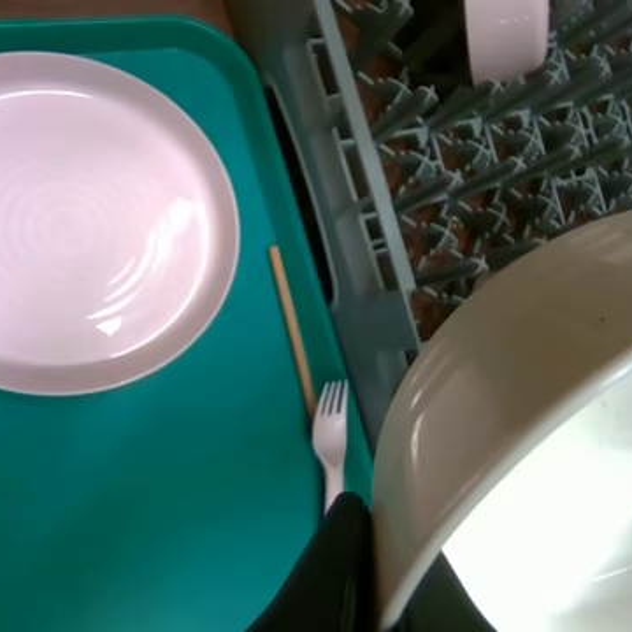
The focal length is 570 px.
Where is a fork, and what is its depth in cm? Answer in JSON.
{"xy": [329, 427], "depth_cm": 36.8}
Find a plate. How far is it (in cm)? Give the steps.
Pixel: (41, 202)
Endpoints: (41, 53), (41, 394)
Apparent span = 394 − 53 = 341 px
Actual span ≈ 18.4 cm
Depth = focal length × actual span ÷ apparent span = 570 × 18.4 ÷ 341 = 30.8 cm
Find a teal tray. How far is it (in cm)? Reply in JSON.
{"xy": [111, 509], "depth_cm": 32.3}
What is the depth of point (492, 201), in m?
0.441
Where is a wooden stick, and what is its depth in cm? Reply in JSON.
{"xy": [274, 251], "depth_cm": 37.4}
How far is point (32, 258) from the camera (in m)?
0.311
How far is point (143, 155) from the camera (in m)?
0.340
